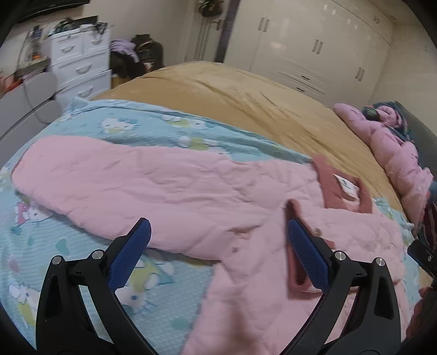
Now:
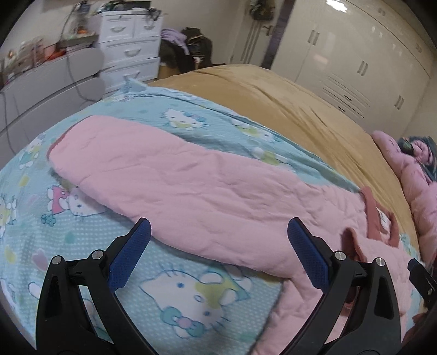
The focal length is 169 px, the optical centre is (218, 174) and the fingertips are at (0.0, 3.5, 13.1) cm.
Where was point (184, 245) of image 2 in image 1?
[103, 232]
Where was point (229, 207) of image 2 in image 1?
[145, 194]
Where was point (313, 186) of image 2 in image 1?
[243, 162]
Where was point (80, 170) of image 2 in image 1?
[31, 184]
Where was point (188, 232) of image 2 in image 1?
[106, 220]
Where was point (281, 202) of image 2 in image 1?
[199, 183]
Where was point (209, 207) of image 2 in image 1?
[128, 197]
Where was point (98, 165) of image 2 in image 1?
[43, 177]
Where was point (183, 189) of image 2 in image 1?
[107, 185]
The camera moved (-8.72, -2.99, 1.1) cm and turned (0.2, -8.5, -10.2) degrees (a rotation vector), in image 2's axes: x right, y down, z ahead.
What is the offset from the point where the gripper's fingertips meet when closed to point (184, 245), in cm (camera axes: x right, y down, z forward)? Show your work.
Same point in image 1: (103, 232)
Lens distortion: too large to triangulate
Estimated depth ≈ 17.6 cm
Right of the camera ≈ -3.9 cm
Down from the camera ≈ 8.1 cm
Offset = (right, down, depth) - fingertips = (-3.9, 8.1, 17.6) - (0.0, 3.5, 13.1) = (-3.9, 4.6, 4.5) cm
Between the fingers? no
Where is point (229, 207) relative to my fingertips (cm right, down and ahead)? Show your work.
Same point in image 1: (145, 194)
Lens distortion: too large to triangulate
Estimated depth ≈ 21.5 cm
Right of the camera = (x - centre x) · depth / focal length = (229 - 218) · 21.5 / 169 = 1.4 cm
Down from the camera = (y - centre y) · depth / focal length = (207 - 174) · 21.5 / 169 = 4.2 cm
Offset = (right, down, depth) - fingertips = (1.4, 4.2, 21.5) - (0.0, 3.5, 13.1) = (1.4, 0.7, 8.4) cm
Between the fingers? no
